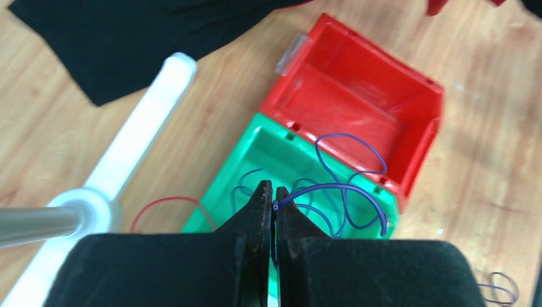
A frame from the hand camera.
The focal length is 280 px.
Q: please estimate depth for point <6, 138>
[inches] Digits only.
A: 10.6
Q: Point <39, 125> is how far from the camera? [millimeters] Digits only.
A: 277
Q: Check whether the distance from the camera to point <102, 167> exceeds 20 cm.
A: Yes.
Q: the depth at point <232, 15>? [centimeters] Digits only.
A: 30.0
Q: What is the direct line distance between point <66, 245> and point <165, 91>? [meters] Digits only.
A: 0.166
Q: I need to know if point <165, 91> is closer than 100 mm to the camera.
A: No.
